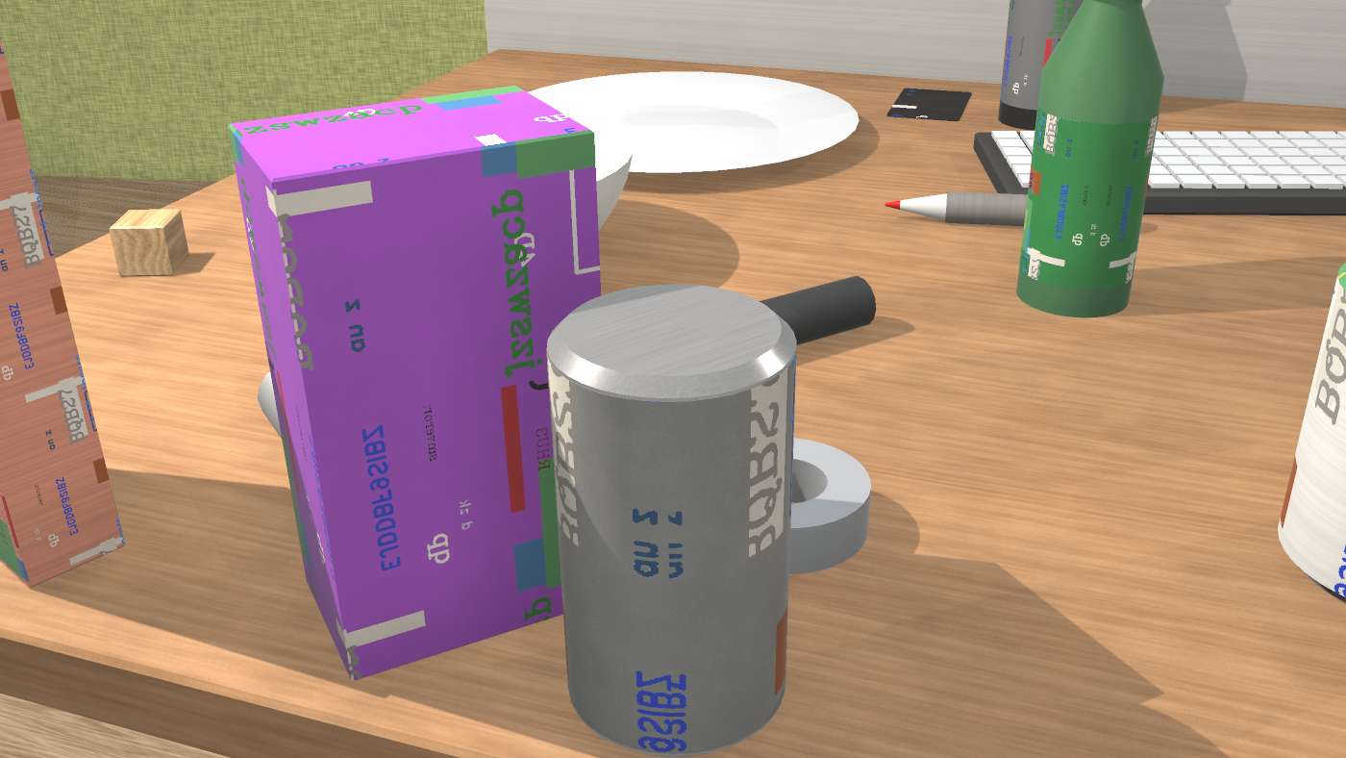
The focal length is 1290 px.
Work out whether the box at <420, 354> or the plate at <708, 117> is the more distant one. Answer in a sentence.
The plate is the more distant one.
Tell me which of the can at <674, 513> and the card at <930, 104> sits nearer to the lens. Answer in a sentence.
The can is nearer the lens.
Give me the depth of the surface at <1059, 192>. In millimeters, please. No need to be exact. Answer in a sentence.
I'd estimate 615 mm.
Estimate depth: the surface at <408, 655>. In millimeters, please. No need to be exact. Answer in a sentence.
I'd say 404 mm.
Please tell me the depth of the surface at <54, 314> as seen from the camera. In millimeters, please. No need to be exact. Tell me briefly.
About 422 mm.
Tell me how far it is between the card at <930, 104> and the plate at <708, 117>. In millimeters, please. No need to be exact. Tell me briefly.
Somewhere around 178 mm.
